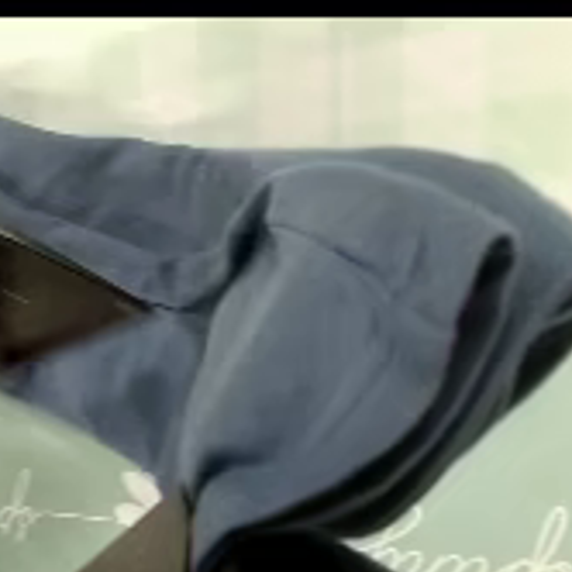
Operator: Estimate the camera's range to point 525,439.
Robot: 37.1 cm
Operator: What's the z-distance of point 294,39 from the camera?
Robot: 43.6 cm
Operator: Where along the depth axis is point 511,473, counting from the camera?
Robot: 37.2 cm
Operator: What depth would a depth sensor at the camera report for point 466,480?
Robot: 37.9 cm
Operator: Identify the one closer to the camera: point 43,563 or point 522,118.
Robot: point 522,118
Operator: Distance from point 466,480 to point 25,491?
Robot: 27.8 cm
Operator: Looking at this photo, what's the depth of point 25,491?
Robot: 48.8 cm
